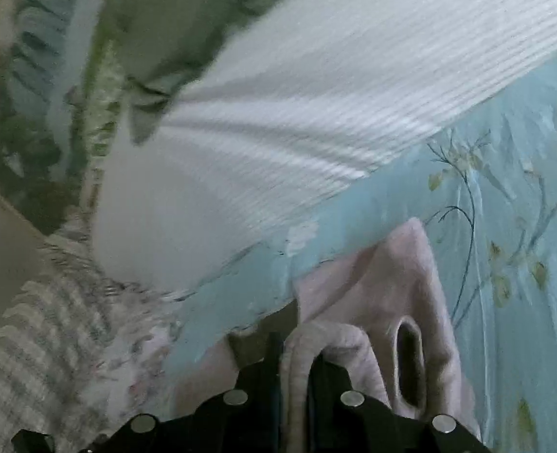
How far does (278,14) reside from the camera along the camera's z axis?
0.32m

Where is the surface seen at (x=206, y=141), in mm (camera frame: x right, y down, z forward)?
(-113, -137, 447)

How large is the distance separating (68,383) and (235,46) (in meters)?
0.87

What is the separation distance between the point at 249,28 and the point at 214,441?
16.74 inches

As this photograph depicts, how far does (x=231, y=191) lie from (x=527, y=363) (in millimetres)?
469

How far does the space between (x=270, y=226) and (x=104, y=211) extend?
17.22 inches

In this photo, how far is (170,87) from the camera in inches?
16.47

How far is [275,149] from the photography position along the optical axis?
0.44 meters

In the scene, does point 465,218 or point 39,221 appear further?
point 39,221

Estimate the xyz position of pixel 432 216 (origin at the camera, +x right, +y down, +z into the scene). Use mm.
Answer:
(144, -13, 253)

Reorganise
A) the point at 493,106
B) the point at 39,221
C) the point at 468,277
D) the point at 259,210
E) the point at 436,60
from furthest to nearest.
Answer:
1. the point at 39,221
2. the point at 259,210
3. the point at 436,60
4. the point at 493,106
5. the point at 468,277

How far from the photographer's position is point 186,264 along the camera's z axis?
0.67 meters

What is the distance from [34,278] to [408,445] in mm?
995

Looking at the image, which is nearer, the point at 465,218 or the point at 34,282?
the point at 465,218

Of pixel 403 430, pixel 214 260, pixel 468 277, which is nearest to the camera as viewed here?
pixel 403 430

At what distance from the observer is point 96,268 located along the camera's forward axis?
834 millimetres

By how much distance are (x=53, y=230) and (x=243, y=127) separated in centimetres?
92.3

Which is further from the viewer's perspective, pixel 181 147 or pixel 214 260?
pixel 214 260

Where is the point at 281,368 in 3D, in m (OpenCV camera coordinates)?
(0.001, 0.046, 0.090)

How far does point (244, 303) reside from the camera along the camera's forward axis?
0.48m

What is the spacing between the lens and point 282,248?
1.535 feet

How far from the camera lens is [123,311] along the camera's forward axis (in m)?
0.80

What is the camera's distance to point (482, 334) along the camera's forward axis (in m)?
0.16
